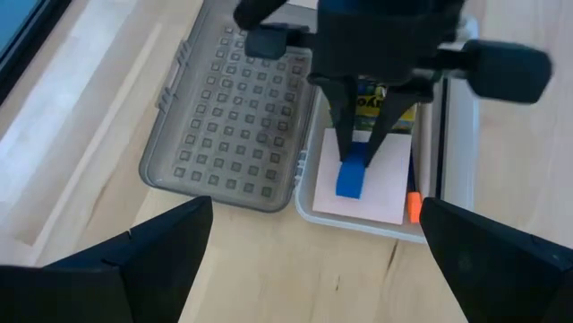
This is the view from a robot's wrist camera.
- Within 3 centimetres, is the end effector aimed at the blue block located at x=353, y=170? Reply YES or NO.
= NO
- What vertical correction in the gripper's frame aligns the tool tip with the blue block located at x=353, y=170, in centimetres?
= down: 2.8
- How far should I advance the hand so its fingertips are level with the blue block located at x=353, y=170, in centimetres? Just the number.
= 12.0
